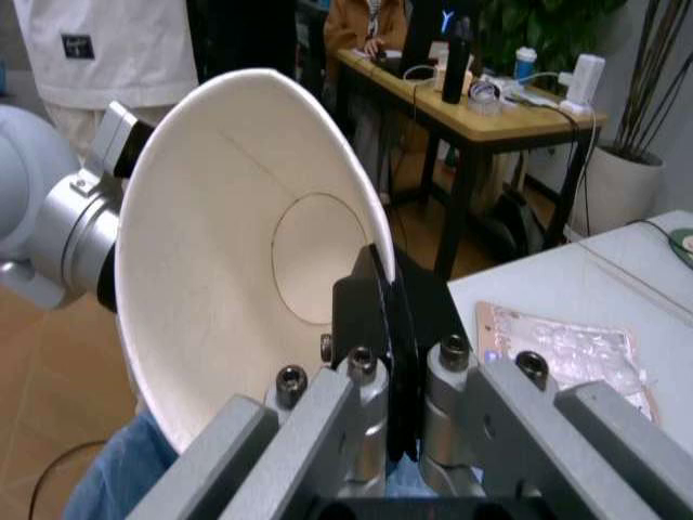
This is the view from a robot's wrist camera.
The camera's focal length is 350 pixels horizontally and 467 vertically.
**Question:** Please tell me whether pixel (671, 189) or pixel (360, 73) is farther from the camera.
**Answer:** pixel (671, 189)

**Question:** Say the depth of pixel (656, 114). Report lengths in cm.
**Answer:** 198 centimeters

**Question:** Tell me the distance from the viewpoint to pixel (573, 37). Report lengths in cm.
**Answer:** 218 centimeters

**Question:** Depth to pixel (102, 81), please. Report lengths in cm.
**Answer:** 67 centimeters

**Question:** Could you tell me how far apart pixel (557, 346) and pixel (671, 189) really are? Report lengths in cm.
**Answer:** 237 centimeters

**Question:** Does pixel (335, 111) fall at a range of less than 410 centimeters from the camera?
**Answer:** yes

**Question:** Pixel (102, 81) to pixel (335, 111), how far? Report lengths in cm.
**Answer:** 141 centimeters

